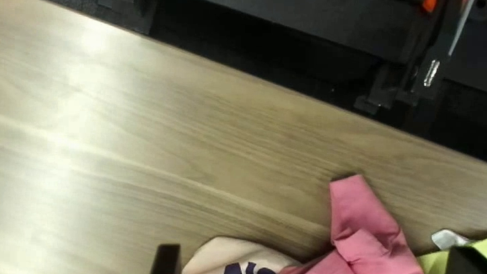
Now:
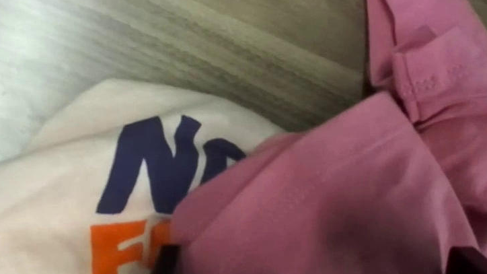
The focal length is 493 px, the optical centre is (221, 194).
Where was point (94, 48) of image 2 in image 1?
[209, 223]
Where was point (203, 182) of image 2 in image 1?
out of view
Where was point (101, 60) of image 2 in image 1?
[212, 228]
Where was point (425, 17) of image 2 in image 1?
[355, 212]
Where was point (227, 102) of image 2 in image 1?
[267, 251]
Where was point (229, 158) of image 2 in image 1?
out of view
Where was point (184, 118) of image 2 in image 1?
[249, 263]
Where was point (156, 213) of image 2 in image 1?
out of view
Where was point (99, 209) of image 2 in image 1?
out of view
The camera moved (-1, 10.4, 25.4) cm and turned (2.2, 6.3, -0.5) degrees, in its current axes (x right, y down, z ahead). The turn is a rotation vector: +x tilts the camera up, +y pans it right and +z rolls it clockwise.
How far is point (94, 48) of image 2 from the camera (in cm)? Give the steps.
In image 1: (209, 223)
Lens distortion: small
With the camera's turn undone = (209, 223) rotated by (-2.2, -6.3, 0.5) degrees = (154, 242)
Shift in y = 242 - 48 = 194 px
Pixels from centre = 242 - 194 = 48 px
Depth = (focal length · move down - pixels from centre · move ahead) / shift = (493 · 10.4 - 48 · 25.4) / 194 = (5127.2 - 1219.2) / 194 = 3908 / 194 = 20.1 cm
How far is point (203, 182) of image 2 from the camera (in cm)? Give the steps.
In image 1: out of view, so can't triangulate
Depth ≈ 16.9 cm
